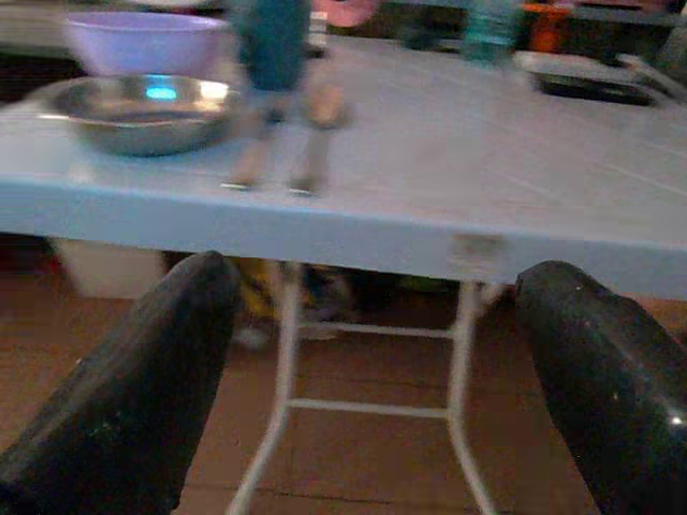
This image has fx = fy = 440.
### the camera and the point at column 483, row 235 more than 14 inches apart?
no

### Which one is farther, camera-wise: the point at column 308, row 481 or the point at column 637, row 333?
point at column 308, row 481

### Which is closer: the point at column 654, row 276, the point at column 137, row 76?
point at column 654, row 276

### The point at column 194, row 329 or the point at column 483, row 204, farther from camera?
point at column 483, row 204

